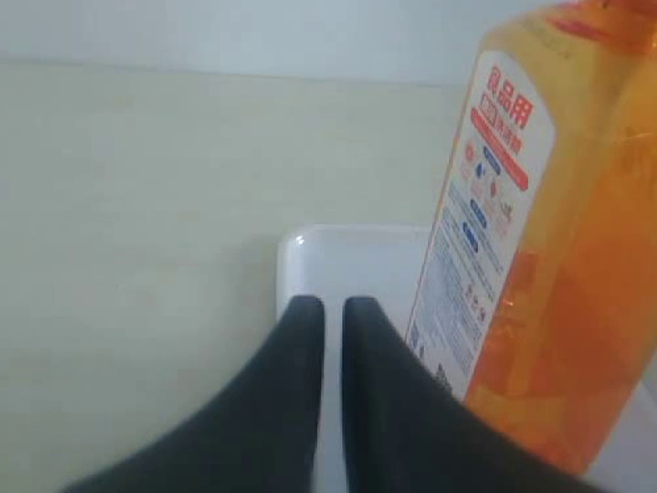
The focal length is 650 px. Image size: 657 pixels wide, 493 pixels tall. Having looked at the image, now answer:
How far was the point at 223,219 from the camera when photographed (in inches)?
18.22

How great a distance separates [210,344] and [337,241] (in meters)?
0.121

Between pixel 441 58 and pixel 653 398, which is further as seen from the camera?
pixel 441 58

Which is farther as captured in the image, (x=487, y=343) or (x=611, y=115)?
(x=487, y=343)

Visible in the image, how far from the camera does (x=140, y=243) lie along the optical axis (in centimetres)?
43.4

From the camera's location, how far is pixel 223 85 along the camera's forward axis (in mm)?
644

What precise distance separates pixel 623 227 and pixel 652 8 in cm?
6.7

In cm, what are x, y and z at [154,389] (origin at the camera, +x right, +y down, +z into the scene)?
(-8.9, 7.2, 34.2)

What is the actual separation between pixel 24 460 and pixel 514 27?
27.8cm

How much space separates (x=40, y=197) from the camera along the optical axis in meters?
0.467

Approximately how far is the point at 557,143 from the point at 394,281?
9.17 inches

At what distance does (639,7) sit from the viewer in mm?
191

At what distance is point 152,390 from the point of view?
34.2cm

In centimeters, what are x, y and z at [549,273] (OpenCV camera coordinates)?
(7.4, 0.9, 21.8)

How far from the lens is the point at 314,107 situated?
620 mm

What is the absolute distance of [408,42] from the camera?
0.656 metres

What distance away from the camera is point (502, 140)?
221 mm

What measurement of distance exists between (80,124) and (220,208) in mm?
174

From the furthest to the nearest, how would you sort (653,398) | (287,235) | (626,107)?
1. (287,235)
2. (653,398)
3. (626,107)

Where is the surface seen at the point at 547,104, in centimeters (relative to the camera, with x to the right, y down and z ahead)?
(6.8, -4.4, 19.8)

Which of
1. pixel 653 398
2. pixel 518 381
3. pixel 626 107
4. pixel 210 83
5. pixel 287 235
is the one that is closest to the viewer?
pixel 626 107

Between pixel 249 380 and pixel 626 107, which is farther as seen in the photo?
pixel 626 107

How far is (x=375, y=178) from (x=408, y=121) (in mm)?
115
